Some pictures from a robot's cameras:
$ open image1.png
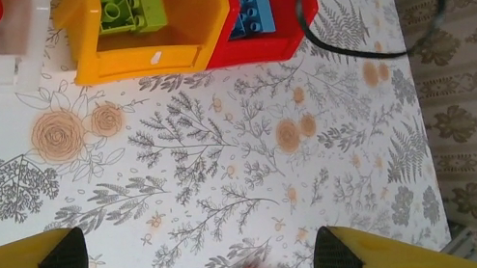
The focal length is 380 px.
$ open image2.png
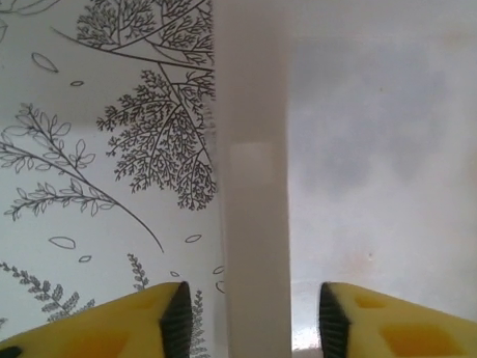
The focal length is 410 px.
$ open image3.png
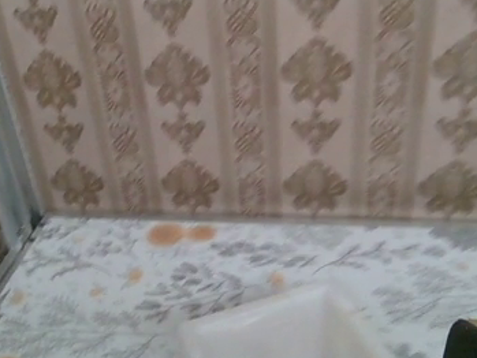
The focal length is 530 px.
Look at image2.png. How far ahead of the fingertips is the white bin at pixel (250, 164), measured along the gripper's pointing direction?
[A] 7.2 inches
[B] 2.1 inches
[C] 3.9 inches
B
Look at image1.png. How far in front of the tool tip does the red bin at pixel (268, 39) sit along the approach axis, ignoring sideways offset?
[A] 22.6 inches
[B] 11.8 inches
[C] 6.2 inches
B
